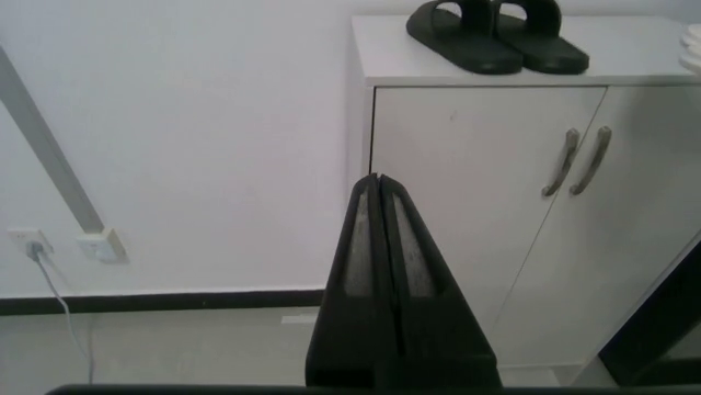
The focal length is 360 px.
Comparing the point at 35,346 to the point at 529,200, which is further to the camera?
the point at 35,346

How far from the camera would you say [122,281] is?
34.78 inches

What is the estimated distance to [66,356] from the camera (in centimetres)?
86.7

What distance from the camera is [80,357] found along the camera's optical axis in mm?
867

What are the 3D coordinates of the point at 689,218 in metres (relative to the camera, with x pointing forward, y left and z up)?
(0.520, -0.512, -0.027)

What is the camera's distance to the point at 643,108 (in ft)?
1.295

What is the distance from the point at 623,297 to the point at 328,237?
59.6 centimetres

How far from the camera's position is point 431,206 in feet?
1.474

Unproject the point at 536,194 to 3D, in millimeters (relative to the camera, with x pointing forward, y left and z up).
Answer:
(457, -246, 8)

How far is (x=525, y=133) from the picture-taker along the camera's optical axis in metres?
0.397

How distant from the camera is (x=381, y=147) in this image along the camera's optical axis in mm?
386

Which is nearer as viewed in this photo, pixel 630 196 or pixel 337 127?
pixel 630 196

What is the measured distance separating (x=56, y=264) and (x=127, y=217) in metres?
0.253

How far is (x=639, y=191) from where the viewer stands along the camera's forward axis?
1.555 feet

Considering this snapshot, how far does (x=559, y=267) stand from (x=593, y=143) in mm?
230

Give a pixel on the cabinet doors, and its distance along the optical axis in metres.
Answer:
(481, 188), 0.439 metres

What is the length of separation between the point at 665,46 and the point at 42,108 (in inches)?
37.73

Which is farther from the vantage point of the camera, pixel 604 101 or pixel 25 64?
pixel 25 64
